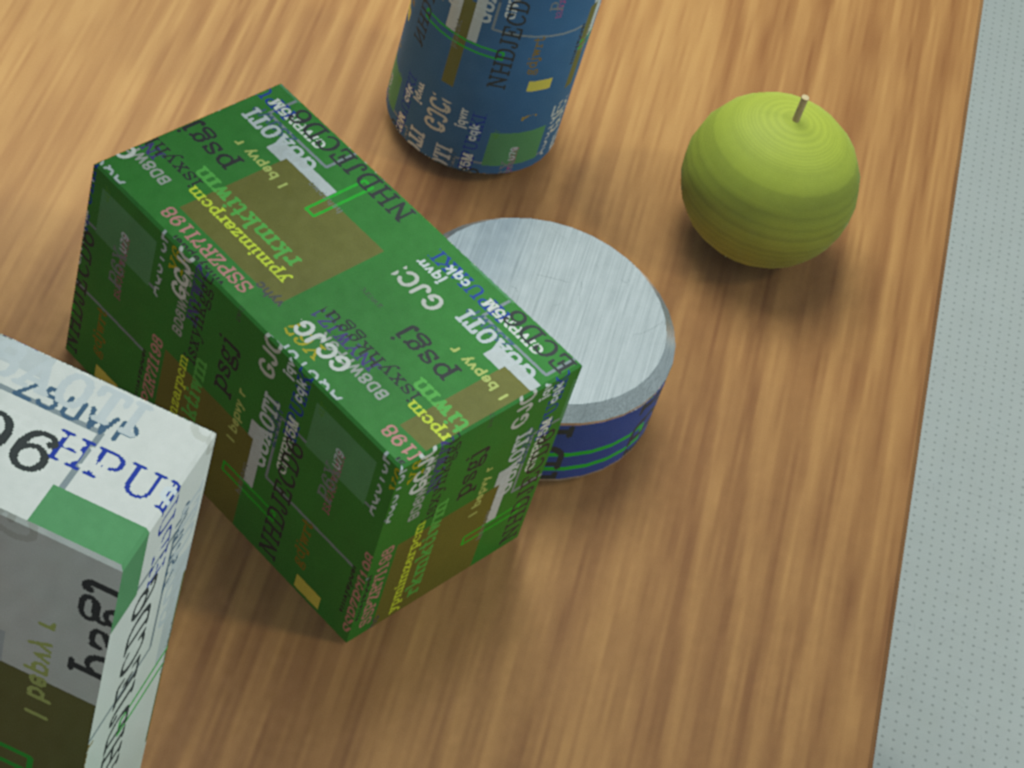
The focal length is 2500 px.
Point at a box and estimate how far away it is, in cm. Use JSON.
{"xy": [318, 354], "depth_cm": 66.7}
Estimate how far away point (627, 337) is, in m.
0.761
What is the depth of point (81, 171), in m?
0.803
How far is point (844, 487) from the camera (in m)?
0.789
